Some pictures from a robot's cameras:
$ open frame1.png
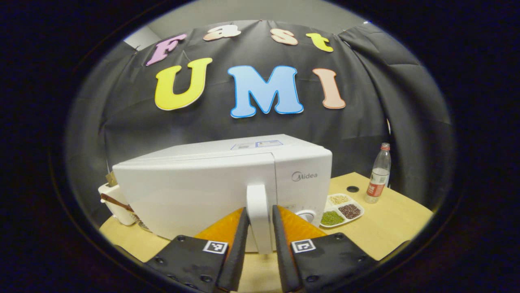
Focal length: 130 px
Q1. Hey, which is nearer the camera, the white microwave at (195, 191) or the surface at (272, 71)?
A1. white microwave at (195, 191)

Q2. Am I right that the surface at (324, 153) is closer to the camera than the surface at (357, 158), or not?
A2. yes

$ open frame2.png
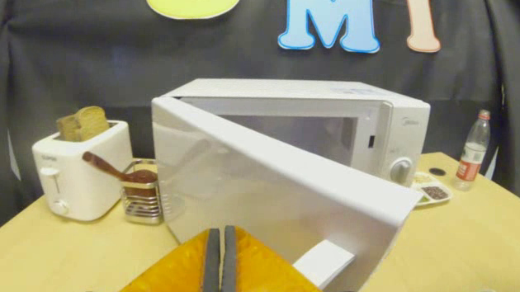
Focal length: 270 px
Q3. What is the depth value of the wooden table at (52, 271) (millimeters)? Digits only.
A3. 266

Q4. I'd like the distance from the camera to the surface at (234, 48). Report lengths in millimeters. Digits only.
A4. 740

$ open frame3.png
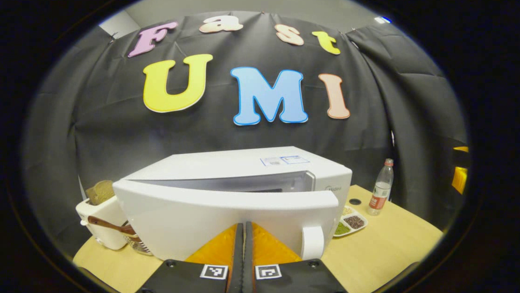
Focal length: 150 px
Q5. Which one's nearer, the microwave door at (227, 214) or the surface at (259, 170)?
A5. microwave door at (227, 214)

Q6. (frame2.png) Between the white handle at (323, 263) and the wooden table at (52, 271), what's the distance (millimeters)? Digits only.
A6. 404

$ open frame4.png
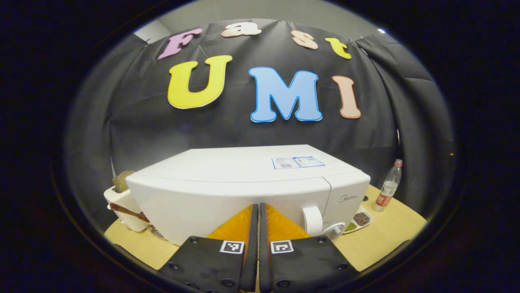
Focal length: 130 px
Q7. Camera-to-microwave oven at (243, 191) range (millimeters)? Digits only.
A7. 143

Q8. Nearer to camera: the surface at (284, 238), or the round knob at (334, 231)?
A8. surface at (284, 238)

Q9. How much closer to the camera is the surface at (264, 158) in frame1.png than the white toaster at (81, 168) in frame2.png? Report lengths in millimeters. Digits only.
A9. 224

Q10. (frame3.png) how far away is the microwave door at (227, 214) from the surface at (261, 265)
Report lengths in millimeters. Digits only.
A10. 85

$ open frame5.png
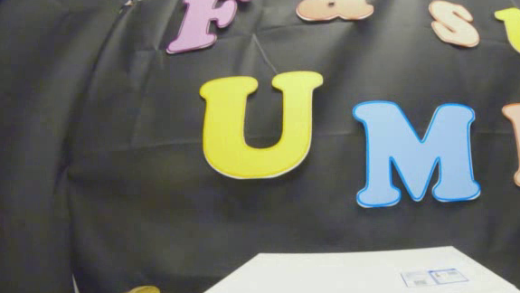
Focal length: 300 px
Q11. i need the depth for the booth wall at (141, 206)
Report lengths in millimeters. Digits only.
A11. 798

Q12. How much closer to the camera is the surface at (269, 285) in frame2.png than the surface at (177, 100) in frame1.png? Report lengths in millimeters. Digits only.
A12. 421

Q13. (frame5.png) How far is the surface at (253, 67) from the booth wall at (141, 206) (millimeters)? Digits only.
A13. 568

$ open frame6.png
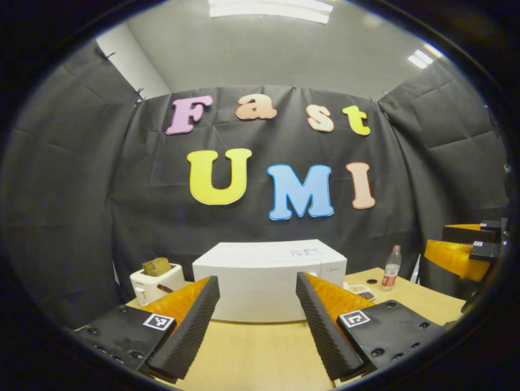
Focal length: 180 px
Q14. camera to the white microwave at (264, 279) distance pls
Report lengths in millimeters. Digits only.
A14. 411

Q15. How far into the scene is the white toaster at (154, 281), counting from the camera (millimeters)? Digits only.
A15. 425

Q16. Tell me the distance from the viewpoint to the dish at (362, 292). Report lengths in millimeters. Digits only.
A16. 518

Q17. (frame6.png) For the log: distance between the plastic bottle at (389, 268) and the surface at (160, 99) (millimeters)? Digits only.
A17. 1803

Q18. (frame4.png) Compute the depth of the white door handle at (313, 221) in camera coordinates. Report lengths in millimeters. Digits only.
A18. 129

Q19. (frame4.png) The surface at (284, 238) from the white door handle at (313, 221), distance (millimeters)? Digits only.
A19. 73

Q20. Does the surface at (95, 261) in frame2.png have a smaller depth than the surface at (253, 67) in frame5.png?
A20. yes

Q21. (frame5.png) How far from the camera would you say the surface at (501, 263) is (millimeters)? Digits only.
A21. 533

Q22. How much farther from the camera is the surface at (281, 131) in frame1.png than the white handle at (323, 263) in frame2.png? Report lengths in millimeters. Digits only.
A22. 506

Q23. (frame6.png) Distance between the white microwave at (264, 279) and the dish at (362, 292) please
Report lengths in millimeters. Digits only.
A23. 477

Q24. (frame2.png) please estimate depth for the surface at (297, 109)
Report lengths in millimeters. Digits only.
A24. 382

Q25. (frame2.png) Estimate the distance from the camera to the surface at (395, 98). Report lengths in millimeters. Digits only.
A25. 393

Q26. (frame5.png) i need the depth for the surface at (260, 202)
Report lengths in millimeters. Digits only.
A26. 761

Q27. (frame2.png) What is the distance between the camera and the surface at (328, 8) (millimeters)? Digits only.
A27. 721

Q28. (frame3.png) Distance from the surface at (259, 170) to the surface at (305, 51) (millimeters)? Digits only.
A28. 858

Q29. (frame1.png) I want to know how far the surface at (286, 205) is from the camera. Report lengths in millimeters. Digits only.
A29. 165

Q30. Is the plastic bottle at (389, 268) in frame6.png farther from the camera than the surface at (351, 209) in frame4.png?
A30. yes

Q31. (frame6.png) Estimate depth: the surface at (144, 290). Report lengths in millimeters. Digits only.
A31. 390

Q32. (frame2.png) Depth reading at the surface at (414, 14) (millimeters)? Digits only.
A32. 746

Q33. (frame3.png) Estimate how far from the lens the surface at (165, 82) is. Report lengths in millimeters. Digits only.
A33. 535

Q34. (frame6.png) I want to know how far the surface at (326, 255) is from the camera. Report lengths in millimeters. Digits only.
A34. 464

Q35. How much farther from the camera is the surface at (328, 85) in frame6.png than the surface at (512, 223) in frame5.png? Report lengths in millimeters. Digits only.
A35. 1450

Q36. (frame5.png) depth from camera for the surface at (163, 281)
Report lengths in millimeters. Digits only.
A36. 740

